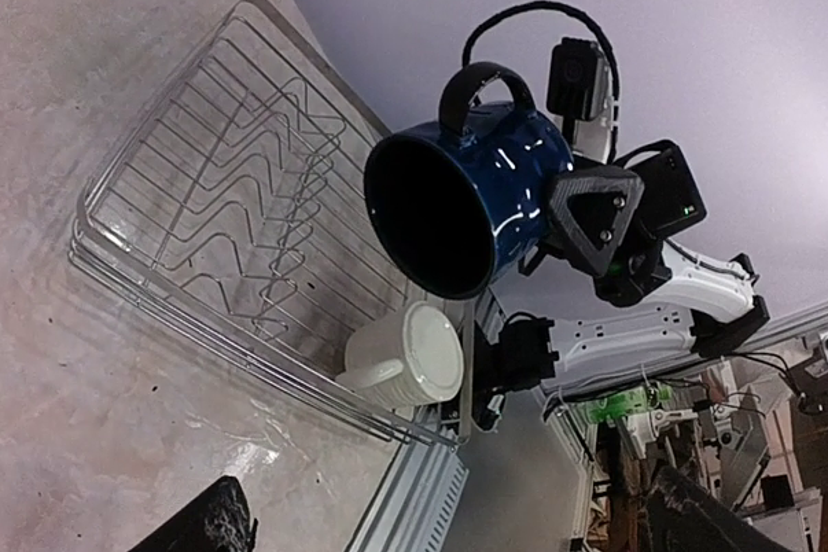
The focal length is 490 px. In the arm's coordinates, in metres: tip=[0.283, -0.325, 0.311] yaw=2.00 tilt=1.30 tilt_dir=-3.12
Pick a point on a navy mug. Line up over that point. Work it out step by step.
Navy mug: pixel (504, 158)
Going straight down, the gripper lands at: (78, 497)
Offset right in the image ≈ 0.051 m
Offset up in the image ≈ 0.152 m
Image right, in the arm's axes = (cos(yaw), sin(yaw)) = (cos(2.00), sin(2.00)) = (-0.416, 0.909)
Image up, in the arm's axes = (-sin(yaw), cos(yaw)) = (-0.909, -0.416)
Move = offset right * image right + offset up * image up = 0.051 * (-0.416, 0.909) + 0.152 * (-0.909, -0.416) = (-0.159, -0.017) m
Goal = tip + move = (0.283, -0.325) + (-0.159, -0.017) = (0.124, -0.342) m
Length of the move = sqrt((-0.159)^2 + (-0.017)^2) = 0.160 m
Lined up already (within 0.02 m)? 0.160 >= 0.02, so no
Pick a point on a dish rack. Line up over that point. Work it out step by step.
Dish rack: pixel (221, 217)
Going straight down, the gripper lands at: (78, 497)
Offset right in the image ≈ 0.054 m
Offset up in the image ≈ 0.276 m
Image right, in the arm's axes = (cos(yaw), sin(yaw)) = (cos(2.00), sin(2.00)) = (-0.416, 0.909)
Image up, in the arm's axes = (-sin(yaw), cos(yaw)) = (-0.909, -0.416)
Move = offset right * image right + offset up * image up = 0.054 * (-0.416, 0.909) + 0.276 * (-0.909, -0.416) = (-0.273, -0.066) m
Goal = tip + move = (0.283, -0.325) + (-0.273, -0.066) = (0.010, -0.391) m
Length of the move = sqrt((-0.273)^2 + (-0.066)^2) = 0.281 m
Lined up already (within 0.02 m)? 0.281 >= 0.02, so no
